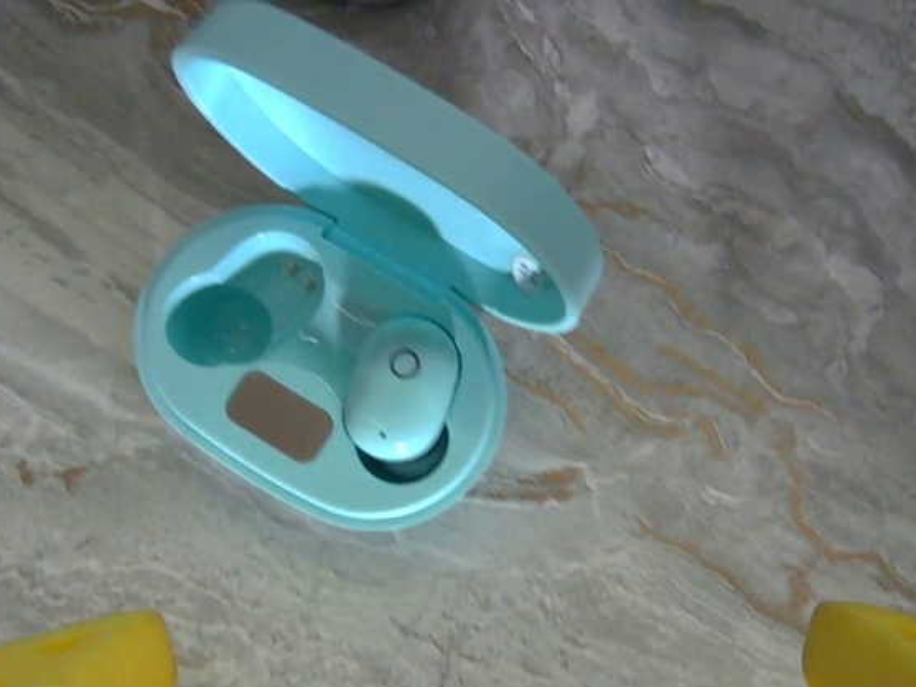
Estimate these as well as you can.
Work out how the tool tip must move in its own frame to touch the teal charging case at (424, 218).

left 10mm, up 55mm, forward 29mm

